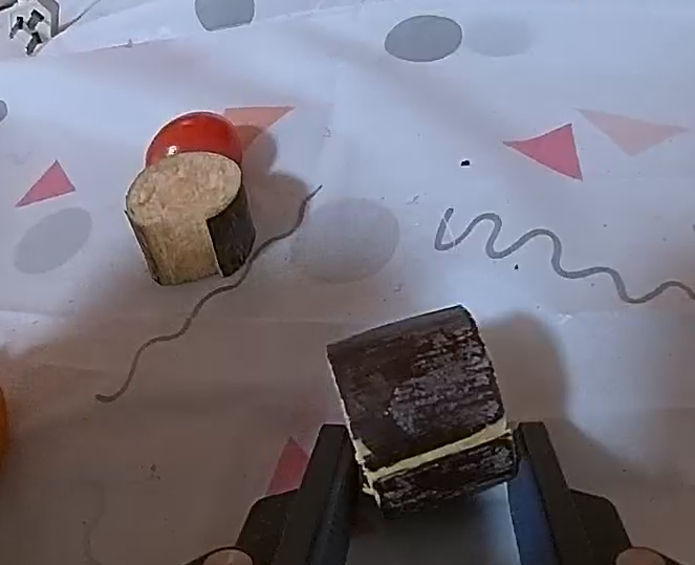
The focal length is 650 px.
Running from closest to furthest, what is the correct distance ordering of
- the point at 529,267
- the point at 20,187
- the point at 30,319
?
the point at 529,267 < the point at 30,319 < the point at 20,187

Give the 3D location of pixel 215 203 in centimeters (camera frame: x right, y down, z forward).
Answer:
(-3.4, -2.0, 16.3)

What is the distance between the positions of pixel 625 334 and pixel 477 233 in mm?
49

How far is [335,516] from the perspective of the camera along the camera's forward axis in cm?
9.5

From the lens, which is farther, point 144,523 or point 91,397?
point 91,397

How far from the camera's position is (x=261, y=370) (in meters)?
0.150

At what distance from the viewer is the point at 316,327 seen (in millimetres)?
155

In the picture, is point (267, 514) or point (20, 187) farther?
point (20, 187)

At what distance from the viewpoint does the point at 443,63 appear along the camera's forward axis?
8.89 inches

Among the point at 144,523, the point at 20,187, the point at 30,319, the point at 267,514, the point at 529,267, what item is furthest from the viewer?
the point at 20,187

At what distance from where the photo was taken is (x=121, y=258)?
18.9 cm

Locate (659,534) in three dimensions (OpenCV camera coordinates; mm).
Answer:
(56, 47, 102)

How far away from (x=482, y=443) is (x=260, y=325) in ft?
0.247

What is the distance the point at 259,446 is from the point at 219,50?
0.191m

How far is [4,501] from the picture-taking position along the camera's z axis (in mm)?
137

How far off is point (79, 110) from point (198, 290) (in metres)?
0.140

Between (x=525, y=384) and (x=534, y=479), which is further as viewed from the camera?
(x=525, y=384)

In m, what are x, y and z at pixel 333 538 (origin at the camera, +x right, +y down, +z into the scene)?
(-0.003, 0.039, 0.093)

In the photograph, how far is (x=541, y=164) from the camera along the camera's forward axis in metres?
0.179

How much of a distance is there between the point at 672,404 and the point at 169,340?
0.396 ft

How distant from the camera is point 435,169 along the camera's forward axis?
186mm

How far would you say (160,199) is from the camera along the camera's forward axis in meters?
0.167

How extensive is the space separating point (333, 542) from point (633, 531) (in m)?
0.055
